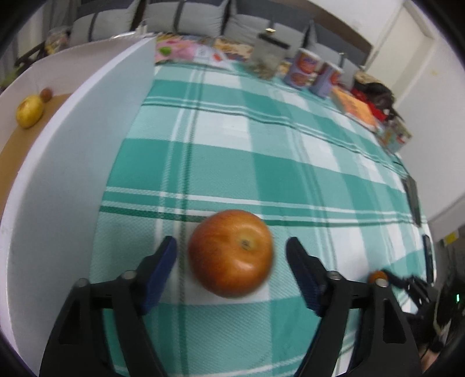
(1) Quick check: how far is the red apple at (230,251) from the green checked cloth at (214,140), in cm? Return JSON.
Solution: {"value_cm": 15.9}
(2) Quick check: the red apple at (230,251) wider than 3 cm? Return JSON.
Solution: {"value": true}
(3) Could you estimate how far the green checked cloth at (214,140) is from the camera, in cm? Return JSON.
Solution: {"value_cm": 22.4}
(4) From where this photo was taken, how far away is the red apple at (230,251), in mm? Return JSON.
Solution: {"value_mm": 104}
